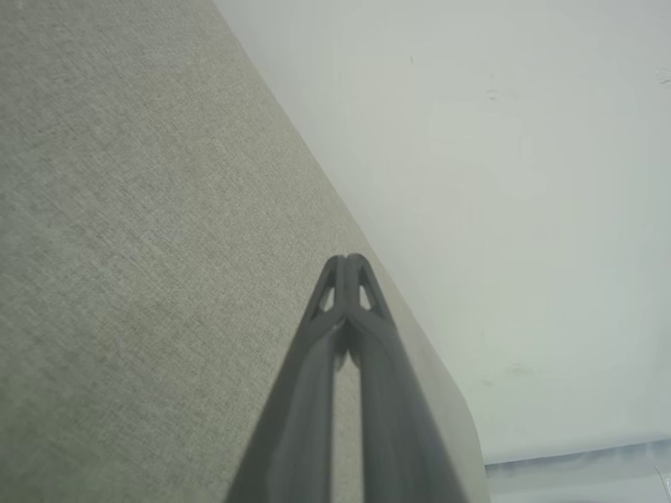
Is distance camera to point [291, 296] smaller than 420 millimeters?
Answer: yes
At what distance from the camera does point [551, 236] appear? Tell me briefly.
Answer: Close to 649 millimeters.
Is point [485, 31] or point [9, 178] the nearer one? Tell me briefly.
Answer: Point [9, 178] is closest.
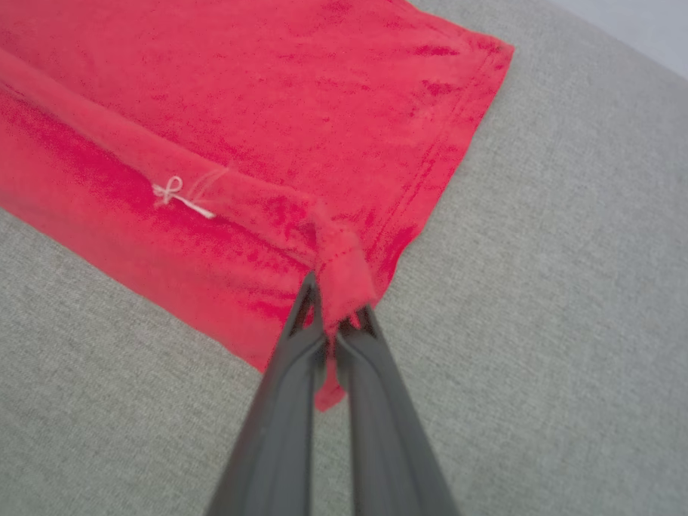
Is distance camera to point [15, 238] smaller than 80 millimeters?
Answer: no
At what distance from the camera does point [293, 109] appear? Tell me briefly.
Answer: Close to 203 millimeters.
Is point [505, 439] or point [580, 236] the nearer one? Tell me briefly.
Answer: Point [505, 439] is closest.
